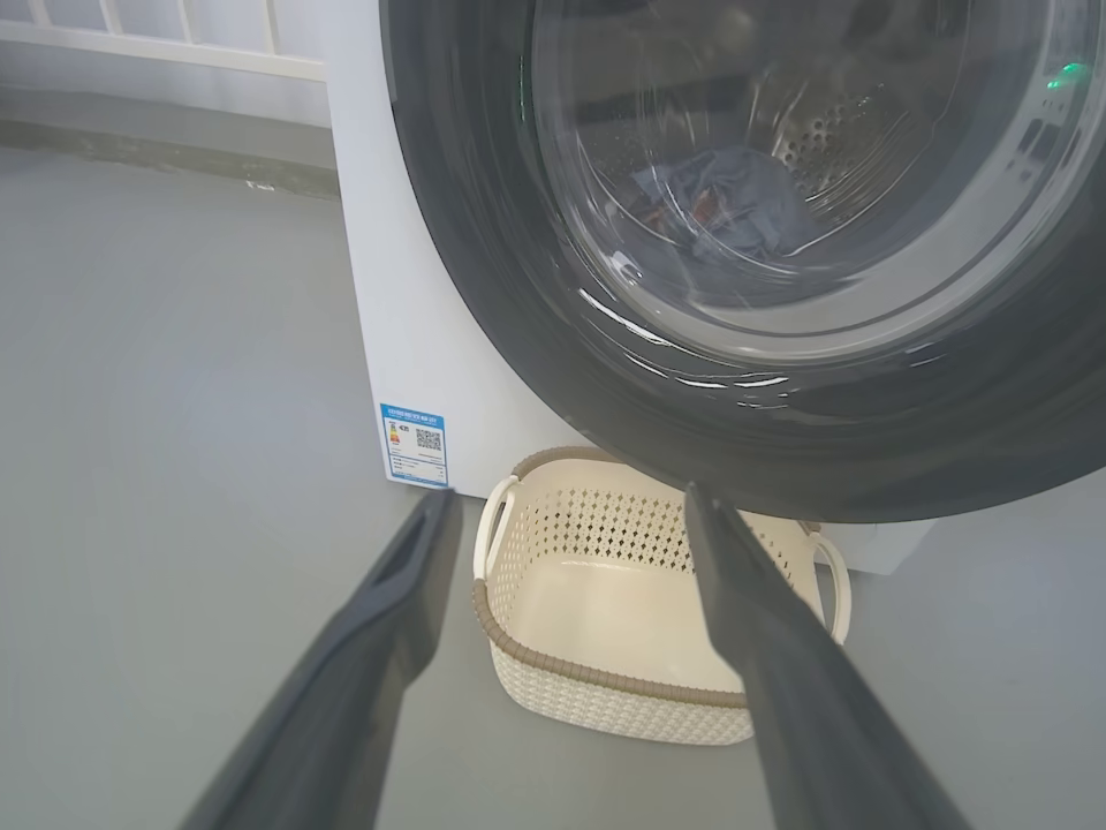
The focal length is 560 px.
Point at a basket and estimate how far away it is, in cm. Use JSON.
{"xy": [585, 601], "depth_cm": 55.4}
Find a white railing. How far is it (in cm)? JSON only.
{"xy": [74, 36], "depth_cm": 104.5}
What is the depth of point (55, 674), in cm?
42.9
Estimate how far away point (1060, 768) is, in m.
0.468
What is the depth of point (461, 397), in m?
0.518
